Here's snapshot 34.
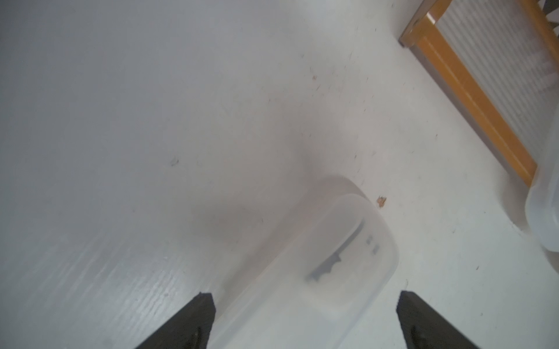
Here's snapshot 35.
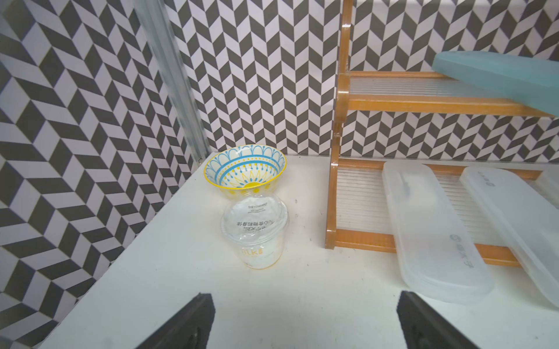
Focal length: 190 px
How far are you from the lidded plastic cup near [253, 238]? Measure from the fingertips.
Approx. 109 millimeters.

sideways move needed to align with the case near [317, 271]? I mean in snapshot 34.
Right 19 millimeters.

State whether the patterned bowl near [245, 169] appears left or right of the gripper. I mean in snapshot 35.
Left.

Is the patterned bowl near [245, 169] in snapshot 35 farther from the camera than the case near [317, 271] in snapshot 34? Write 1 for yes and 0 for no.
1

